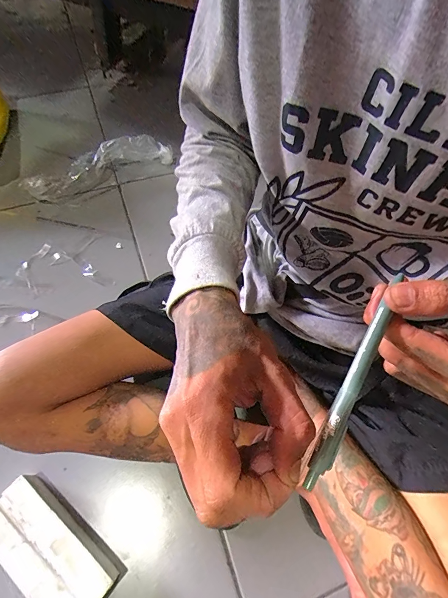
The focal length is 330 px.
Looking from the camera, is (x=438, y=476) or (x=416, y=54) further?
(x=438, y=476)

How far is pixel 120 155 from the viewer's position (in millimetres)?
737

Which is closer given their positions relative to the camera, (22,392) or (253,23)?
(253,23)

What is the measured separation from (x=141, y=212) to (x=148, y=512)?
53.6cm

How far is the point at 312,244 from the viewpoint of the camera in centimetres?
37.5

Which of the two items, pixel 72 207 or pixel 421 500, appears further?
pixel 72 207

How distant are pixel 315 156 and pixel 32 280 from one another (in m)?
0.579

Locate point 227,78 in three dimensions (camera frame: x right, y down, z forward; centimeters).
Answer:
(0.3, -18.3, 27.4)

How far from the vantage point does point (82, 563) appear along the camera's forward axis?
396 millimetres

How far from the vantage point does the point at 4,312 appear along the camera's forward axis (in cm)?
58.4

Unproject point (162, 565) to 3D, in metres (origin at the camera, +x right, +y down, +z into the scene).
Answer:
(-0.080, 0.348, 0.432)

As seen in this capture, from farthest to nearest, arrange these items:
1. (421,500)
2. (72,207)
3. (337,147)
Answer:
(72,207) → (421,500) → (337,147)

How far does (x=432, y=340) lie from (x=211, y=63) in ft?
0.871

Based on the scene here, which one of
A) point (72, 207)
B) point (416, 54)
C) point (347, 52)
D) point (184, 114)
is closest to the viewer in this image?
point (416, 54)

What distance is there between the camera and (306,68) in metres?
0.207

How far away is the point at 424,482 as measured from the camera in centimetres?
35.8

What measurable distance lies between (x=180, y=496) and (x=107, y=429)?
16.2 centimetres

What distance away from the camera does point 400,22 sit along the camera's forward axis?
0.171m

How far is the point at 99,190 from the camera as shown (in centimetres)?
73.1

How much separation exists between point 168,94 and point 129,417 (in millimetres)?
686

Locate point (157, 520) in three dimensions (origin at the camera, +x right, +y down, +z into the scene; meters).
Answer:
(-0.091, 0.305, 0.454)

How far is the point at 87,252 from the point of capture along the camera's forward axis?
65.2cm

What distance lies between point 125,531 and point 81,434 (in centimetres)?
16.3
